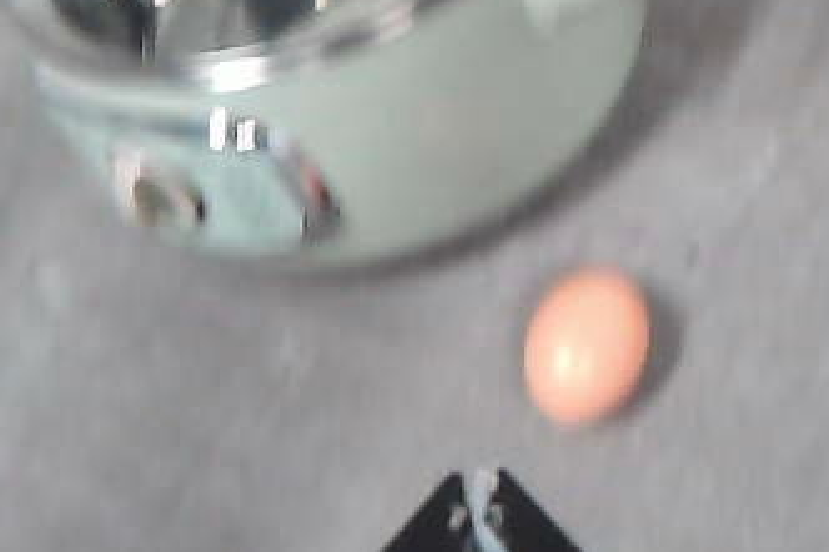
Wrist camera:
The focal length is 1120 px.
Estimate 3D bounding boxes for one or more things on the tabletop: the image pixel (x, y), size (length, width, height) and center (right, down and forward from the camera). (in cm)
- brown egg: [588, 340], [5.5, 4.0, 3.5], [6.4, 3.0, 40.4] cm

